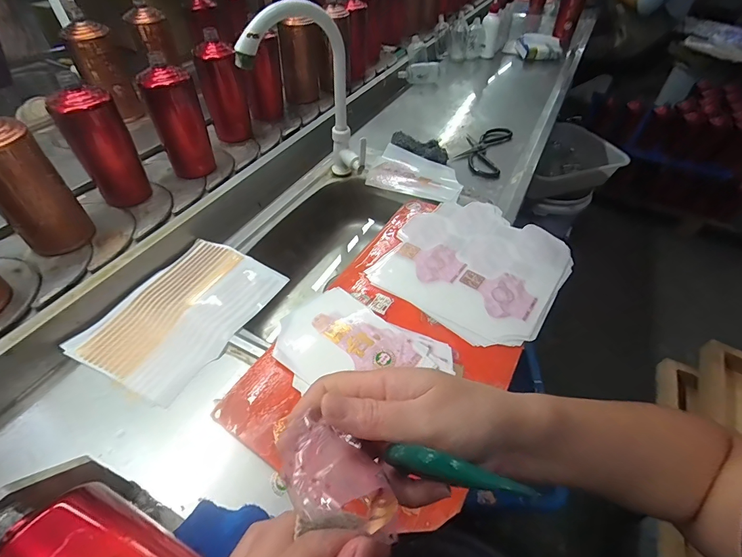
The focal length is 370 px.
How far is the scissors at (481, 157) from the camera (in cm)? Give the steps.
Opposite edges: (501, 127), (484, 178)
True size across the line of sight ≈ 12.3 cm
Apparent size = √((501 - 484)² + (178 - 127)²) = 54 px
Depth = focal length × true size / apparent size = 370 × 12.3 / 54 = 84.3 cm
